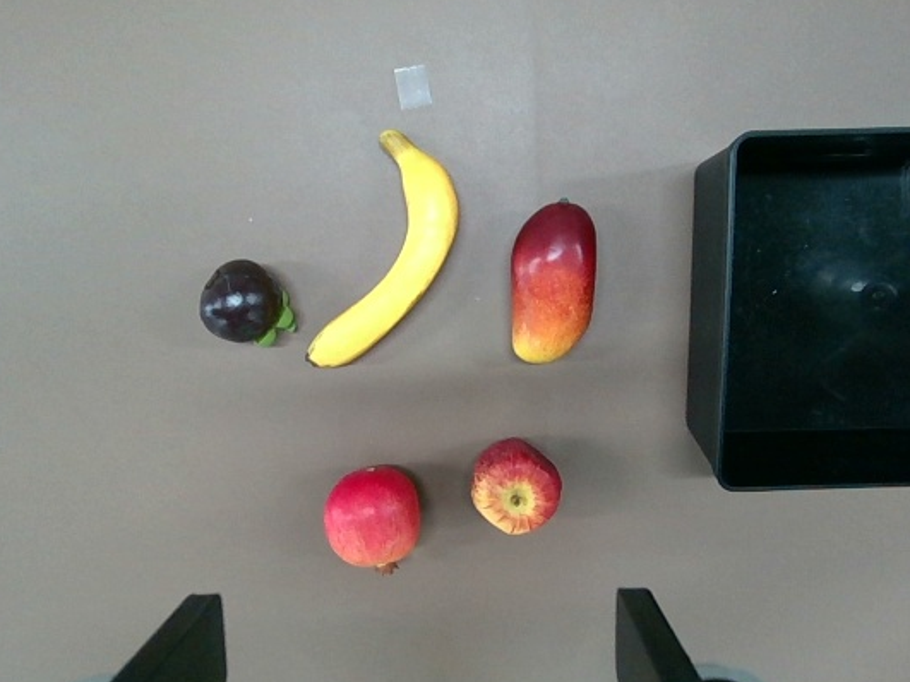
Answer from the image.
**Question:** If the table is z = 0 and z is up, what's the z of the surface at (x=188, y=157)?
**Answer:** 0.0 inches.

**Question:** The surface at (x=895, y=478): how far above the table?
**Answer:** 3.9 inches.

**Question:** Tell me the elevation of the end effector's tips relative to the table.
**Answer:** 15.1 inches.

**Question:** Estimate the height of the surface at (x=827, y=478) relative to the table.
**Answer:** 3.8 inches.

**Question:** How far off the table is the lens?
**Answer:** 20.9 inches.

